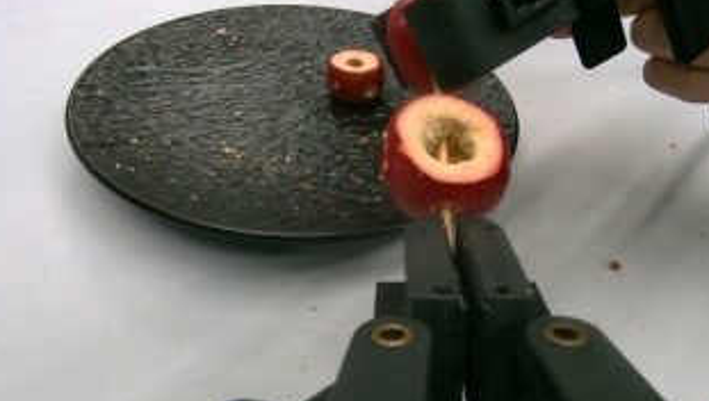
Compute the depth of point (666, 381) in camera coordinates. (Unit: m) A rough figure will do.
0.16 m
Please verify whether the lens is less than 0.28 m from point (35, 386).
yes
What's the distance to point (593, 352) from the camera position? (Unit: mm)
62 mm
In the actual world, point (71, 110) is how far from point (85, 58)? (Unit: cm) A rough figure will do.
10 cm
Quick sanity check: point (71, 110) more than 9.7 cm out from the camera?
yes
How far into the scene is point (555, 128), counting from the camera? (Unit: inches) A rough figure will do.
11 in
